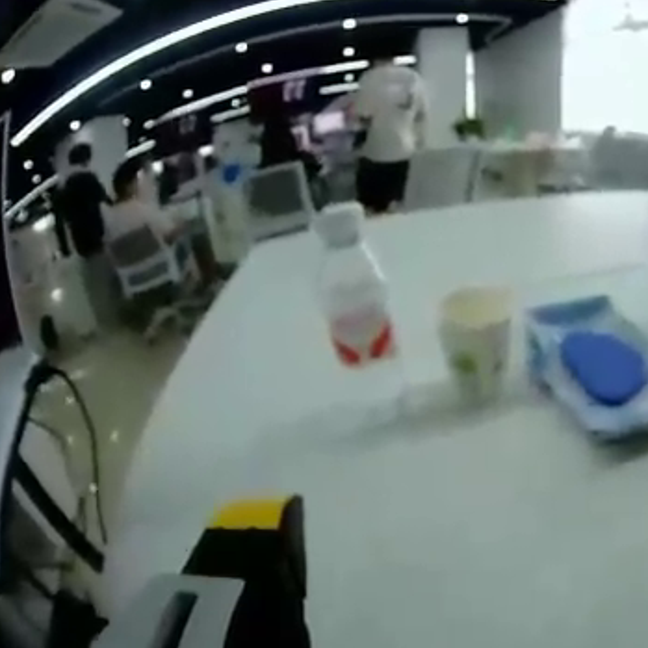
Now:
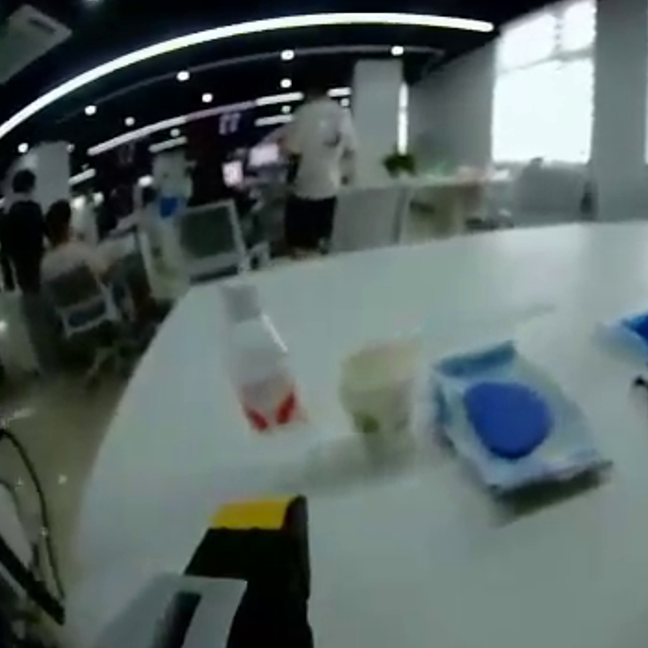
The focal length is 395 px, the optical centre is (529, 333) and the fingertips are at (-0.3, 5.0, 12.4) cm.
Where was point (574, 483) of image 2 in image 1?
out of view
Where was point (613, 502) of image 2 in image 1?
out of view
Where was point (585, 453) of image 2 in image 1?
out of view
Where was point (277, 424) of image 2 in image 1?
[370, 358]
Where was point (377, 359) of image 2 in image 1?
[475, 301]
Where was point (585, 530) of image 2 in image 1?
out of view
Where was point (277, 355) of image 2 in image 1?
[375, 286]
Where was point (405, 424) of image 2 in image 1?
[501, 367]
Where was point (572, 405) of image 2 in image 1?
out of view
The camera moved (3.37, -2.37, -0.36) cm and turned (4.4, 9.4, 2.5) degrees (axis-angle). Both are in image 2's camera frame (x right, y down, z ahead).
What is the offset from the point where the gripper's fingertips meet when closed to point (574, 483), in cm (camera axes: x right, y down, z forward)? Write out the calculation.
Same point in image 1: out of view, so can't triangulate
Estimated depth ≈ 30.4 cm
Right of the camera ≈ 3.6 cm
Down from the camera ≈ 12.2 cm
From the fingertips = (right, down, depth) − fingertips = (3.6, 12.2, 30.4) − (-0.3, 5.0, 12.4) = (3.9, 7.2, 18.0) cm
Between the fingers? no
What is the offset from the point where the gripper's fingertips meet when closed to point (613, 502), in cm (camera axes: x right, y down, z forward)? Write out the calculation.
Same point in image 1: out of view, so can't triangulate
Estimated depth ≈ 28.4 cm
Right of the camera ≈ 6.5 cm
Down from the camera ≈ 13.2 cm
From the fingertips = (right, down, depth) − fingertips = (6.5, 13.2, 28.4) − (-0.3, 5.0, 12.4) = (6.8, 8.2, 16.0) cm
Between the fingers? no
